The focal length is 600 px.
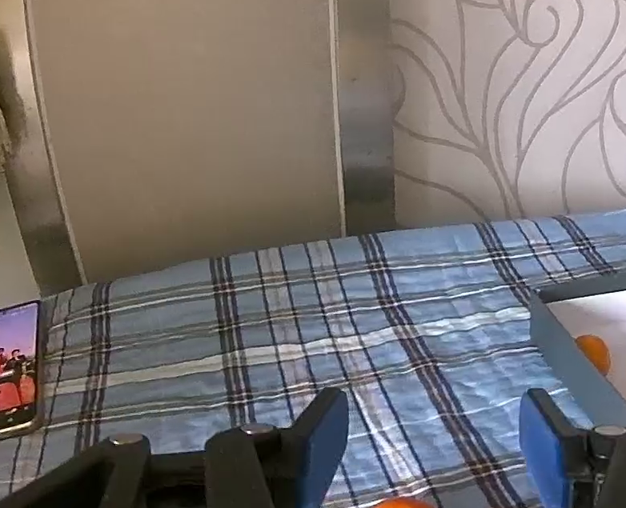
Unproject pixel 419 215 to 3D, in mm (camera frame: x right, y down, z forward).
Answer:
(123, -45, 682)

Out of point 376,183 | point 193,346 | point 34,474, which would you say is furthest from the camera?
point 376,183

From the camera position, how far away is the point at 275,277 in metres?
0.480

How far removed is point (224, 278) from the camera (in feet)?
1.570

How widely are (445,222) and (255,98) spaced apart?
276 millimetres

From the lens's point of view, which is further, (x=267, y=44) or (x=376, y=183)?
(x=376, y=183)

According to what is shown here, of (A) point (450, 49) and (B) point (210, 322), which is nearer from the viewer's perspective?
(B) point (210, 322)

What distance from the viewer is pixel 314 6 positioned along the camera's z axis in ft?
1.681

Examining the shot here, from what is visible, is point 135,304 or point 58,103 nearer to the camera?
point 135,304

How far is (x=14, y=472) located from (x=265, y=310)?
0.226 metres

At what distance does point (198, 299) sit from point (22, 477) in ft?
0.658

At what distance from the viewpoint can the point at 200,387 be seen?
39.4cm

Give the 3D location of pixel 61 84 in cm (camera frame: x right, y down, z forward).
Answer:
(-24.3, -15.6, 51.5)

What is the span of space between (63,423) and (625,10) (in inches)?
27.38

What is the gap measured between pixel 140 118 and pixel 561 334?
41.3 cm

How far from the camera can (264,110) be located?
0.552 m

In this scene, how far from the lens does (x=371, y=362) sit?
1.324 feet

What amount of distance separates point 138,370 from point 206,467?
35.0cm

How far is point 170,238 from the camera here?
0.597 metres

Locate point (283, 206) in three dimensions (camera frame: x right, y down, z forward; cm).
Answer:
(-3.0, -4.7, 59.8)

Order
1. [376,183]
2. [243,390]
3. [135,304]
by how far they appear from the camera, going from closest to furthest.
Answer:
1. [243,390]
2. [135,304]
3. [376,183]

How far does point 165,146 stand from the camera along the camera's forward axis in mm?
556

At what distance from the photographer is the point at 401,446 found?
1.078 feet
